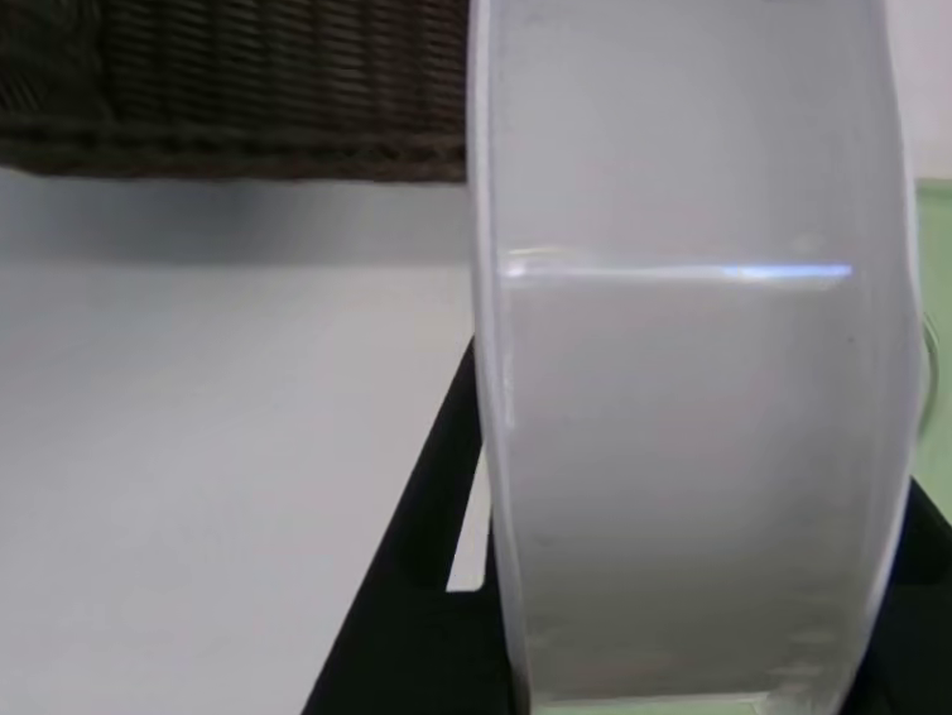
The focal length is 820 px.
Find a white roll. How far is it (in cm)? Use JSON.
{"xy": [696, 265], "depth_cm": 7.0}
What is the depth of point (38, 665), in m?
0.320
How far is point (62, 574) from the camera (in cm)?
32.5
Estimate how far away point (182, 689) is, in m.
0.329
